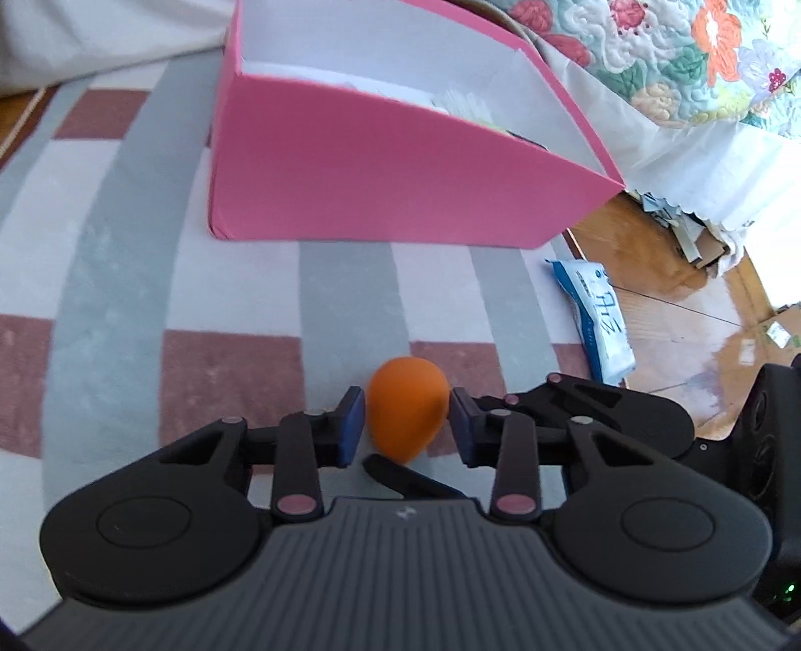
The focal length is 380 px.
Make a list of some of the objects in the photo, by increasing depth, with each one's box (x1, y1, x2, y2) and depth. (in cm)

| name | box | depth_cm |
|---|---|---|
| pink box | [209, 0, 623, 248] | 15.2 |
| blue white packet | [551, 260, 635, 386] | 29.9 |
| cardboard box | [694, 228, 727, 269] | 67.2 |

